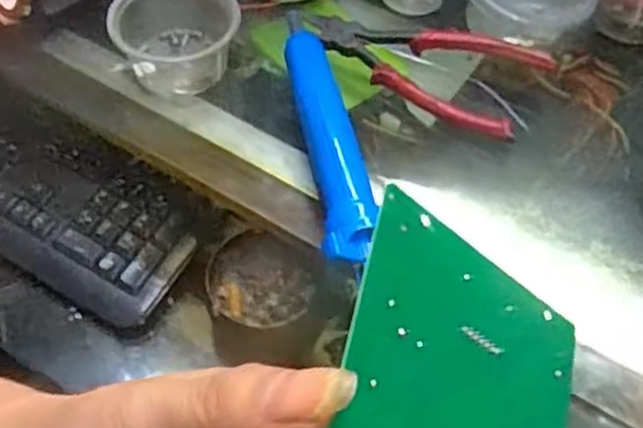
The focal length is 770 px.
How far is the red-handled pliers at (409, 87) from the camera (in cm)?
47.1
